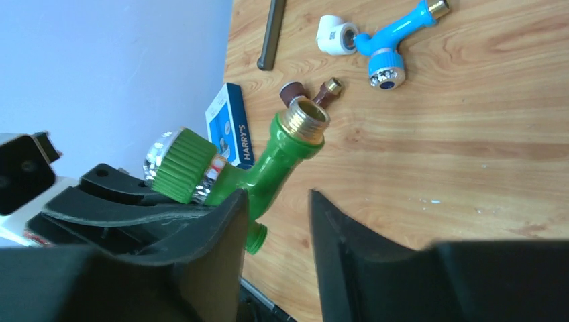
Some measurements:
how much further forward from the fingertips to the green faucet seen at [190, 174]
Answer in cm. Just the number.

0.5

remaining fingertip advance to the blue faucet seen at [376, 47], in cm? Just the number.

22.5

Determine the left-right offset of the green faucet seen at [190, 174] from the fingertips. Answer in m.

left 0.040

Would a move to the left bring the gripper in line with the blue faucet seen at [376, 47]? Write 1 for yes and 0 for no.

0

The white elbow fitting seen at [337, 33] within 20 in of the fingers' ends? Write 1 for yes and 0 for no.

1

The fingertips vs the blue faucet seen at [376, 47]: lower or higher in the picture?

lower

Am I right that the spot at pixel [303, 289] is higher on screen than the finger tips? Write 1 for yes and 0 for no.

0

